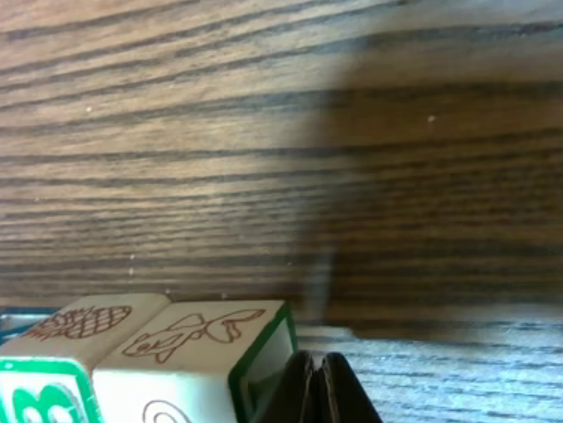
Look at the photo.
Operator: Who's farther from the camera here, the surface at column 94, row 178 or the surface at column 212, row 368?
Robot: surface at column 94, row 178
Operator: Distance of the surface at column 377, row 224 relative to the surface at column 212, row 368, in inches?
Robot: 1.6
Operator: camera to the surface at column 218, row 68 distance pls
Measure in inches.
Robot: 3.9
Operator: Estimate the distance between the camera and the surface at column 377, row 224. Measure in inches.
Robot: 3.8
Operator: Could you tell me how far apart the surface at column 148, row 90 and the surface at column 226, row 117 really are, in inches?
Robot: 0.8
Operator: Please determine how far apart the surface at column 372, row 377 and the surface at column 94, row 178 are. Measure in inches.
Robot: 3.2
